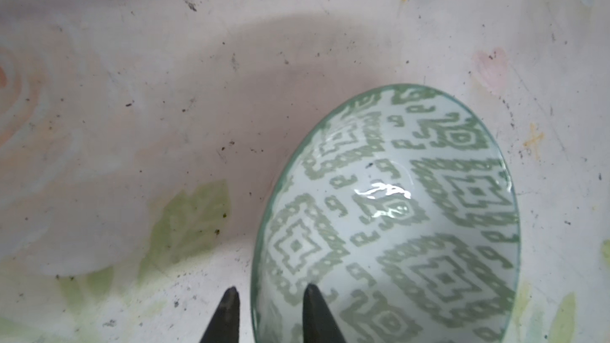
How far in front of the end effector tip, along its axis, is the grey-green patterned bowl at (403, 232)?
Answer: Around 46 mm forward.
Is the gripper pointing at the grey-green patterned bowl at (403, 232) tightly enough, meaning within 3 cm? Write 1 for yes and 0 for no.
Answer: 0
